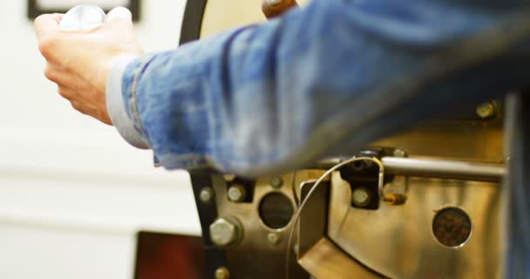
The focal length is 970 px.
I'm wondering whether the circular hole in metal at <451, 227> is less wide than 10 cm. Yes.
open gripper how much for the metal pipe at <437, 169>? Reply in plain English. That'd be about 2 cm.
What's the length of the vector from the white shirt cuff at <120, 107> to the metal pipe at <437, 169>? Reply in plain English. That's roughly 48 cm.
Nearer to camera: the white shirt cuff at <120, 107>, or the circular hole in metal at <451, 227>? Reply in plain English. Should be the white shirt cuff.
